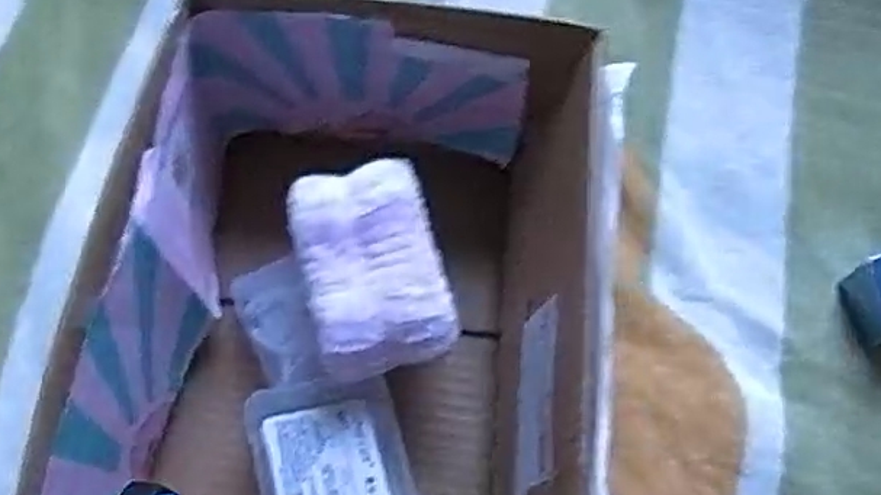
Prompt: the move from the open cardboard box at pixel 563,298 to the pink folded cloth at pixel 370,262 in camera left/right, up/down, forward/back? Report lengths in cm.
Response: 7.1 cm to the left; 1.2 cm up; 1.6 cm forward

Prompt: Is the pink folded cloth at pixel 370,262 too wide for the fingers, given they open to 3.1 cm? Write 1 for yes and 0 for no.
Response: 1

